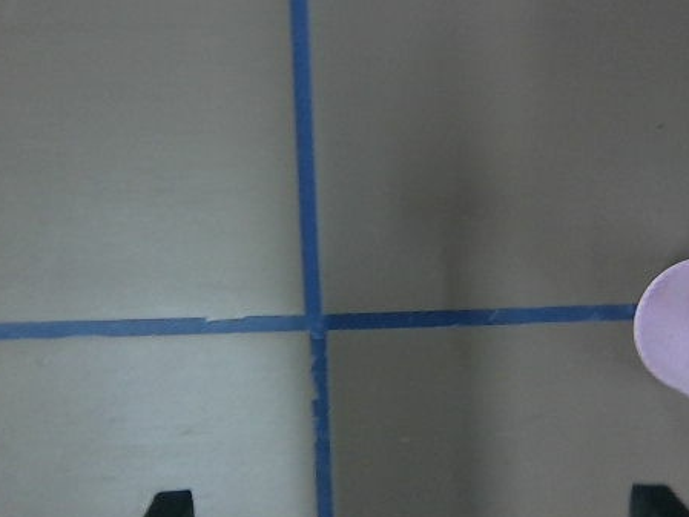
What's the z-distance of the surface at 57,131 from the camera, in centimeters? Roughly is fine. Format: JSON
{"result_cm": 40}
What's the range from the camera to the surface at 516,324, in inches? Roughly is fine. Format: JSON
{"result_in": 17}
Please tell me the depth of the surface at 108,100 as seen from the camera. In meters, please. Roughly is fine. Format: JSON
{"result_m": 0.40}
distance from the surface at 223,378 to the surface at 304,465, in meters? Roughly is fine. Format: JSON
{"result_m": 0.07}
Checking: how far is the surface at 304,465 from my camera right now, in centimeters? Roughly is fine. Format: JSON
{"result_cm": 43}
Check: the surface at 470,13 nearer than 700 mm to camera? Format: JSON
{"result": true}
